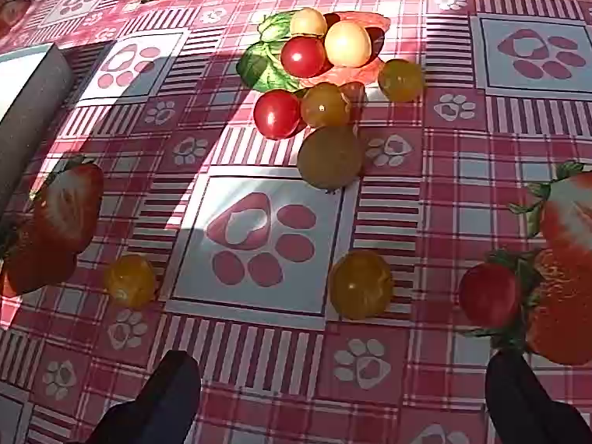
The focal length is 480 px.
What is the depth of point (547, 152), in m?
0.191
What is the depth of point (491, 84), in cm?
21.6
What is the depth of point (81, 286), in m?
0.192
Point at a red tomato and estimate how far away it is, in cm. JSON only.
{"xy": [276, 111], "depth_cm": 20.3}
